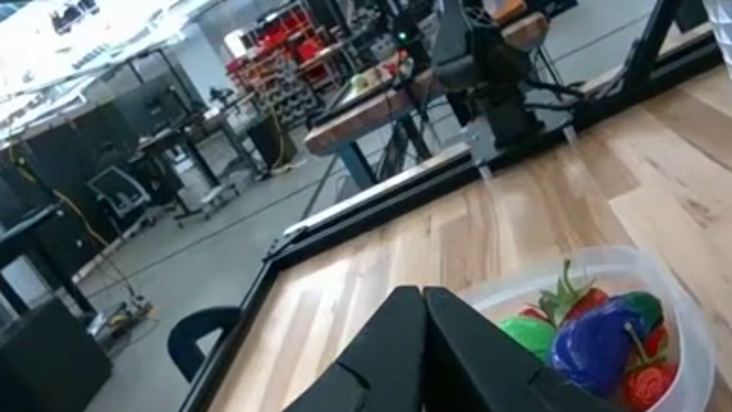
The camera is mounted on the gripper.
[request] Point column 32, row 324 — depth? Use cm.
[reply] Around 366.8 centimeters.
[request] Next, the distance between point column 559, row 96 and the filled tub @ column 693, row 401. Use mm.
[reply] The distance is about 564 millimeters.
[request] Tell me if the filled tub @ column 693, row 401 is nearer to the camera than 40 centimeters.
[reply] Yep.
